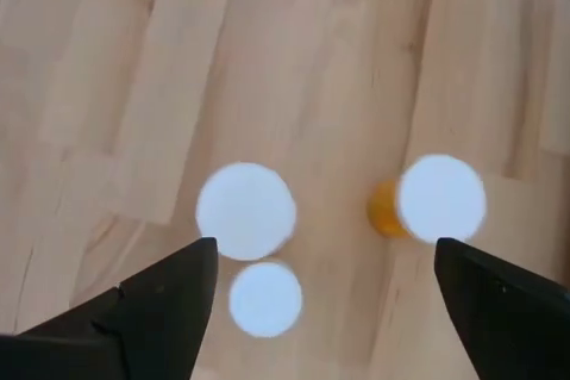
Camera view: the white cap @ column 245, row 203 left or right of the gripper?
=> Left
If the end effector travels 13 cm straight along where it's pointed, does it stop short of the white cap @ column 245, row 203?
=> No
